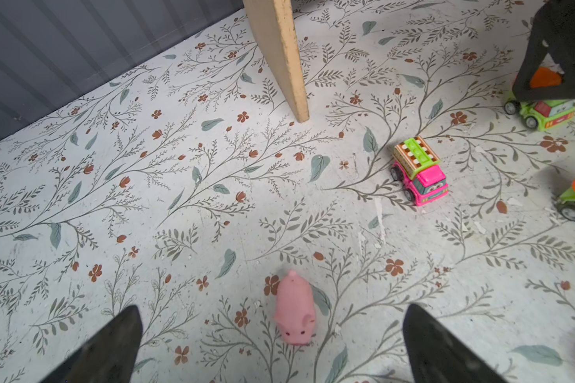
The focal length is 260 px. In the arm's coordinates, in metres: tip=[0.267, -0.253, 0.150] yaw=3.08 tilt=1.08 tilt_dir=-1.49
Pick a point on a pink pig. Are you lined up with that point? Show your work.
Pink pig: at (296, 314)
Going straight down, the gripper lands at: (313, 342)
Gap right in the image ≈ -0.008 m
Gap up in the image ≈ 0.016 m
Image right, in the arm's axes = (cos(yaw), sin(yaw)) = (cos(3.08), sin(3.08)) = (-0.998, 0.062)
Image up, in the arm's axes = (-sin(yaw), cos(yaw)) = (-0.062, -0.998)
Move = gap right × image right + gap up × image up = -0.008 × (-0.998, 0.062) + 0.016 × (-0.062, -0.998) = (0.007, -0.016) m
Goal = tip + move = (0.267, -0.253) + (0.007, -0.016) = (0.274, -0.269) m
Distance to move = √(0.007² + (-0.016)²) = 0.017 m
Lined up (within 0.02 m)? 0.017 < 0.02, so yes
